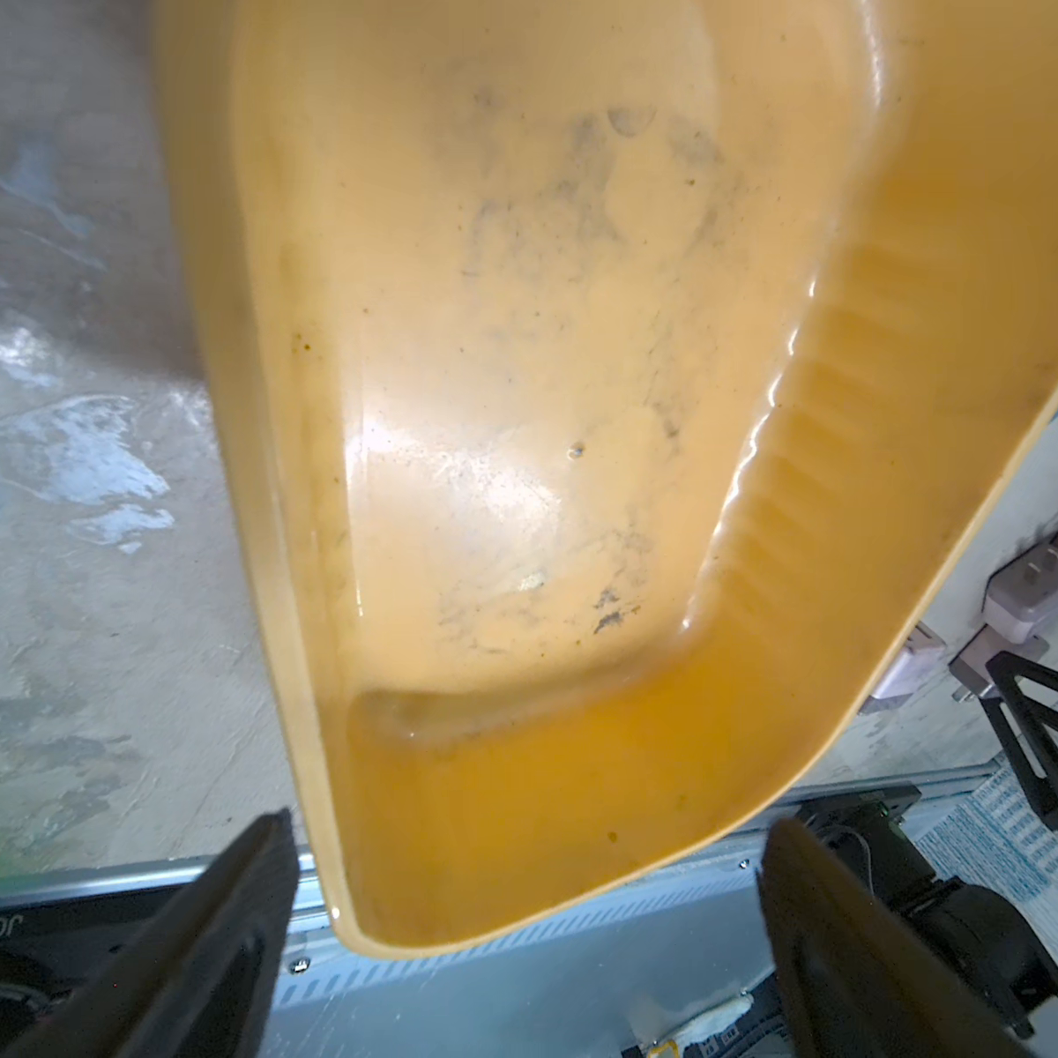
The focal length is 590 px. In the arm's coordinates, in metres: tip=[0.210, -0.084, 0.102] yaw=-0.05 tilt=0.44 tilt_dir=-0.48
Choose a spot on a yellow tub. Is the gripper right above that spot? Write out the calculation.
Yellow tub: pixel (659, 292)
Where the gripper would land: (414, 525)
Offset right in the image ~ 0.068 m
Offset up in the image ~ 0.050 m
Image right, in the arm's axes = (cos(yaw), sin(yaw)) = (cos(-0.05), sin(-0.05)) = (0.999, -0.050)
Image up, in the arm's axes = (-sin(yaw), cos(yaw)) = (0.050, 0.999)
Move = offset right * image right + offset up * image up = 0.068 * (0.999, -0.050) + 0.050 * (0.050, 0.999) = (0.070, 0.047) m
New position = tip + move = (0.210, -0.084) + (0.070, 0.047) = (0.280, -0.037) m
Distance to move = sqrt(0.070**2 + 0.047**2) = 0.084 m
Lined up (within 0.02 m)? 0.084 >= 0.02, so no
